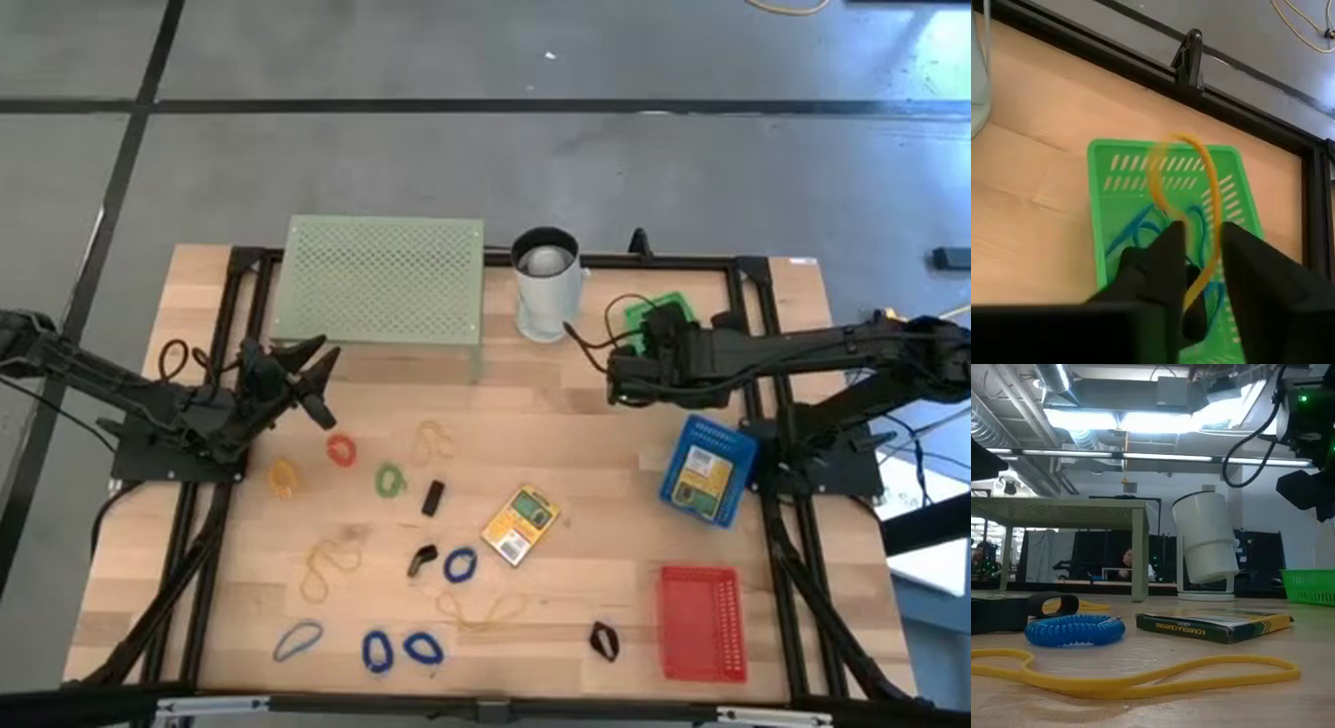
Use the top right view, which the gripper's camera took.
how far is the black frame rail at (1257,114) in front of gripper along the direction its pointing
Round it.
Looking down the gripper's axis, the fingertips are behind the black frame rail at (1257,114) by 24 centimetres.
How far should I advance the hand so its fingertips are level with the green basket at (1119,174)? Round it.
The fingertips would draw level with the green basket at (1119,174) after a forward move of 13 centimetres.
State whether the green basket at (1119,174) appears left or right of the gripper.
Relative to the end effector, the green basket at (1119,174) falls on the left.
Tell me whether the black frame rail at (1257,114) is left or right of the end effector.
In the photo, the black frame rail at (1257,114) is found to the right of the gripper.
